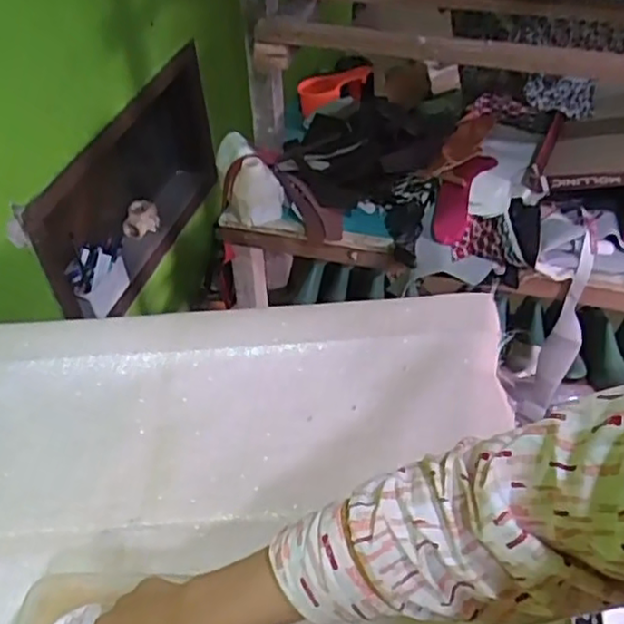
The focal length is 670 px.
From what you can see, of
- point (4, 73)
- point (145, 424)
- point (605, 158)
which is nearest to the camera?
point (145, 424)

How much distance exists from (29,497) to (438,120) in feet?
2.863

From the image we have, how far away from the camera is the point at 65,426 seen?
65.2cm

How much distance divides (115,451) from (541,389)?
76.2cm

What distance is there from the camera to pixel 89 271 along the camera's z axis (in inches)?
55.65

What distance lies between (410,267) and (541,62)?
33.1cm

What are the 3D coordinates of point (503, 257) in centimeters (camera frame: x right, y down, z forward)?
(27.1, -7.7, 93.8)

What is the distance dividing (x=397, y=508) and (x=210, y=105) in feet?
5.024

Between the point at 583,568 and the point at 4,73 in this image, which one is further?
the point at 4,73

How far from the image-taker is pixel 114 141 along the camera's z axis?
1546 millimetres

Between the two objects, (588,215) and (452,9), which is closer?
(588,215)

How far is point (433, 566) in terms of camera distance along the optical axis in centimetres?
36.4

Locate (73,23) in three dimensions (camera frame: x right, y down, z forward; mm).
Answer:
(-436, -529, 1218)

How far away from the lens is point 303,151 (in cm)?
114.2

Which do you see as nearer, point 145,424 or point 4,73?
point 145,424

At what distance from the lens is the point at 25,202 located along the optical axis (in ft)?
3.734

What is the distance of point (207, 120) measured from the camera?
5.771ft

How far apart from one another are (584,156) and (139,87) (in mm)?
945

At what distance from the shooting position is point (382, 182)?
103.1 centimetres

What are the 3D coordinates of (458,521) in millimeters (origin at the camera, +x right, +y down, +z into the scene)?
(77, 111, 351)

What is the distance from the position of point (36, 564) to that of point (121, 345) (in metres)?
0.229

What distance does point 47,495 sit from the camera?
1.961 feet

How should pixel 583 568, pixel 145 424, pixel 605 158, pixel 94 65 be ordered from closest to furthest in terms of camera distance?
pixel 583 568, pixel 145 424, pixel 605 158, pixel 94 65
